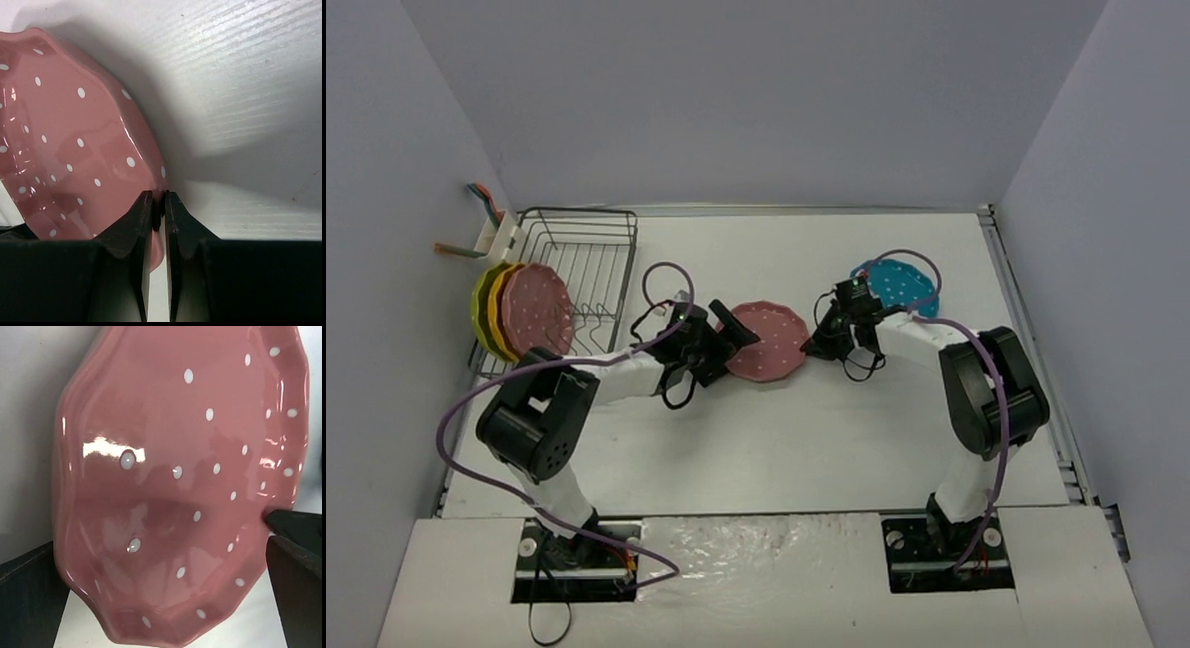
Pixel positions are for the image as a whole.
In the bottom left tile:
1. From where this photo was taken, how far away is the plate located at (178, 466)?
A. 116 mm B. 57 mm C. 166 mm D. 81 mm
C
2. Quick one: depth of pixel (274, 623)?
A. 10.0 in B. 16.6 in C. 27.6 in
B
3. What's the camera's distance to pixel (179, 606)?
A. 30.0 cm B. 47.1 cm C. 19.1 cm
C
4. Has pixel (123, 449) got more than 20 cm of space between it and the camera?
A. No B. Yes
A
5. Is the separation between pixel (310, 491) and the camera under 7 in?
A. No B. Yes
A
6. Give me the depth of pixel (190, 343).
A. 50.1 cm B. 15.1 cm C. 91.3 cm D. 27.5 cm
B
